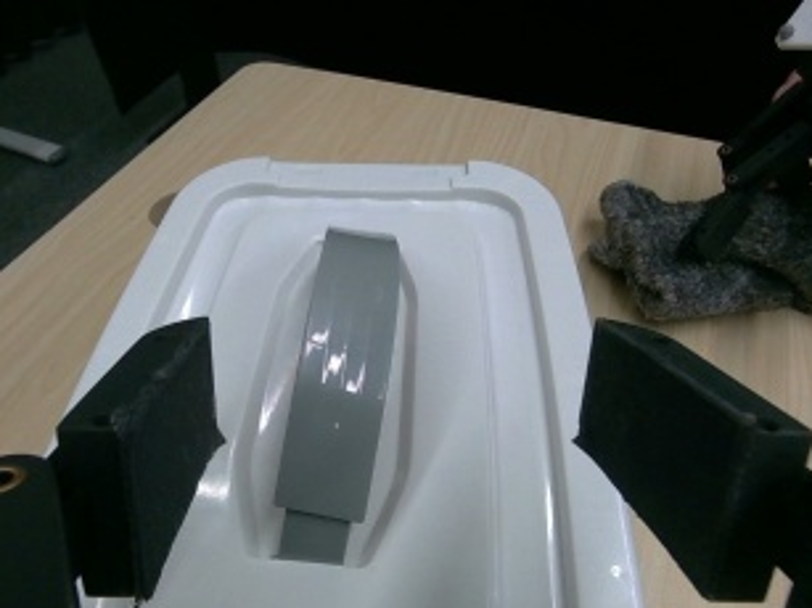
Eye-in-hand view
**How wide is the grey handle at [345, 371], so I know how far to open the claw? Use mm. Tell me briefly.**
To grasp the grey handle at [345, 371], the gripper must open about 24 mm.

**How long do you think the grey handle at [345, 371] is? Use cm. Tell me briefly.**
Lengthwise, the grey handle at [345, 371] comes in at around 9.7 cm.

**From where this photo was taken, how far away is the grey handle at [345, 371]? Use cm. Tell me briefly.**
Seen from the camera, the grey handle at [345, 371] lies at a depth of 15.3 cm.

